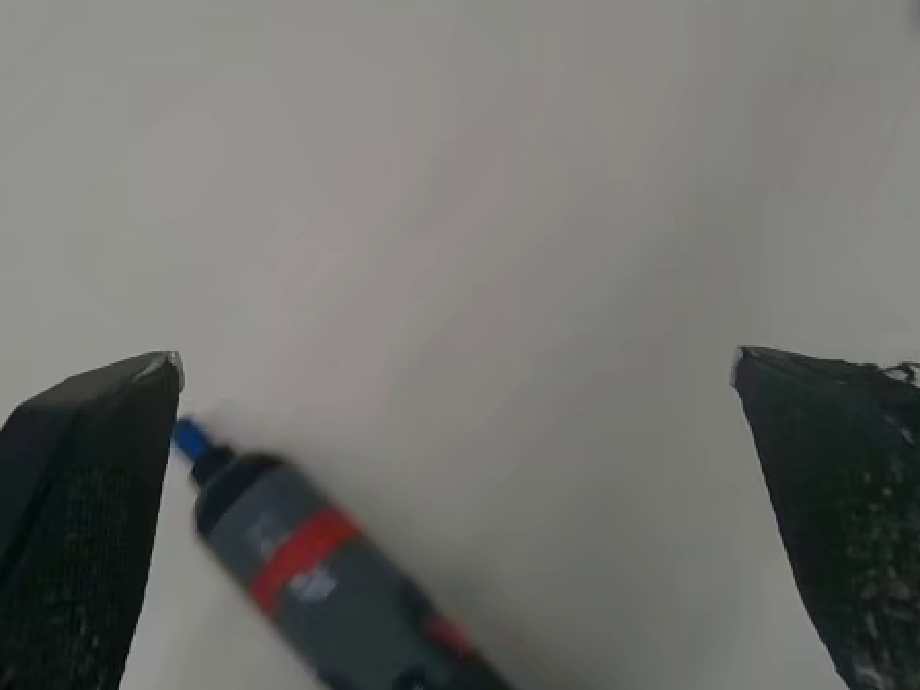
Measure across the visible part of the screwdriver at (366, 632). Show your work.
Actual size ≈ 2.9 cm
Edges: (319, 678), (415, 586)
Size in the image = √((415 − 319)² + (678 − 586)²) = 133 px
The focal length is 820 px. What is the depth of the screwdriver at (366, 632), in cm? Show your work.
Depth = focal length × actual size ÷ size in the image = 820 × 2.9 ÷ 133 = 17.9 cm
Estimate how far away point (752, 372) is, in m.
0.101
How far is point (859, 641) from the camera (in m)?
0.077
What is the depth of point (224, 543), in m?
0.194
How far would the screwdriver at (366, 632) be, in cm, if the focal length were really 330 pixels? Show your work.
Depth = focal length × actual size ÷ size in the image = 330 × 2.9 ÷ 133 = 7.2 cm
